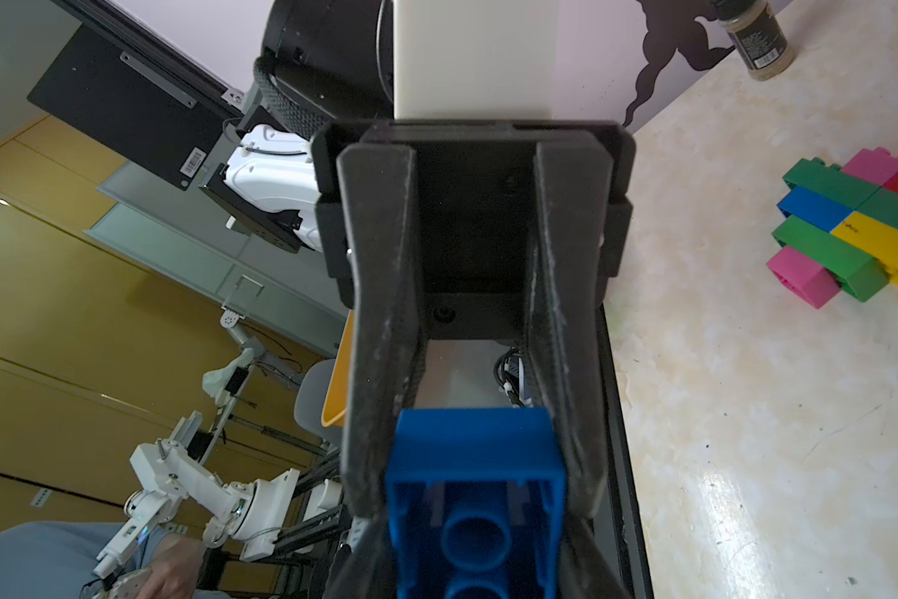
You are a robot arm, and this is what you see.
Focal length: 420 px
Query: Robot, is the flat multicoloured brick assembly under 20 centimeters from your finger tips?
[A] No
[B] Yes
Result: A
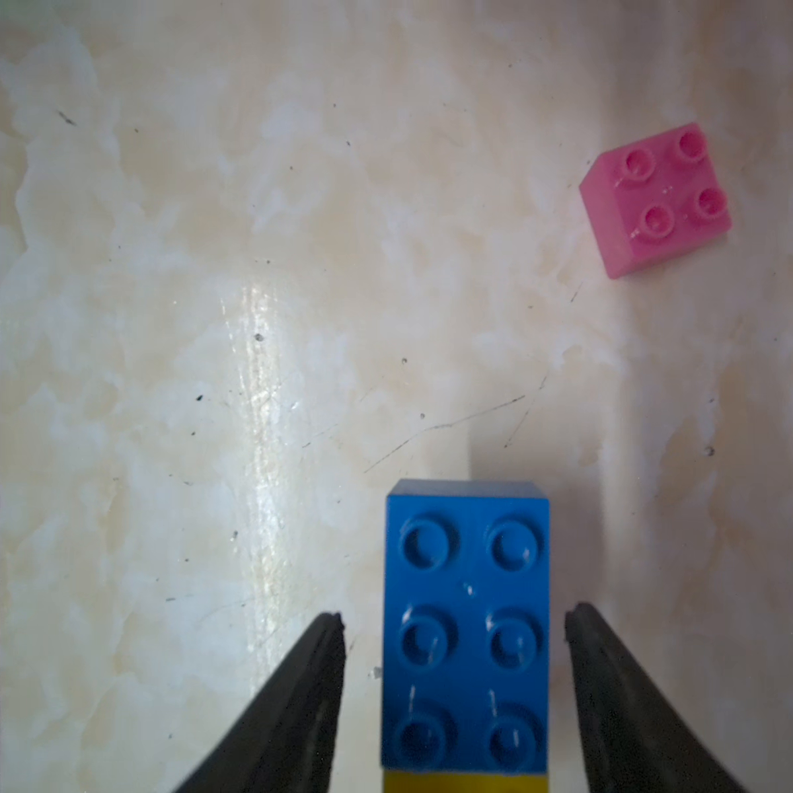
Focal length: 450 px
Query: Robot, is the pink four-stud plastic brick under 6 centimeters from your finger tips?
[A] Yes
[B] No
Result: B
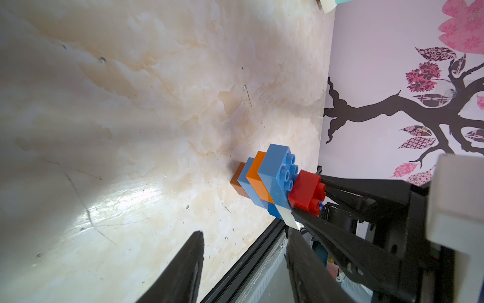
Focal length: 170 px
Query: Robot, is the small brown brick @ (237, 180) under 18 centimeters from your finger tips?
[A] Yes
[B] No
Result: A
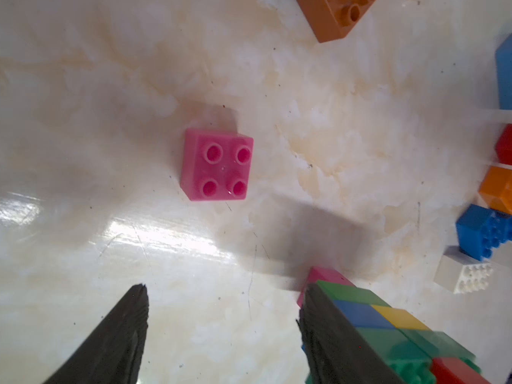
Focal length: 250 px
Query: Robot, is the pink brick under 4 centimeters from your finger tips?
[A] Yes
[B] No
Result: B
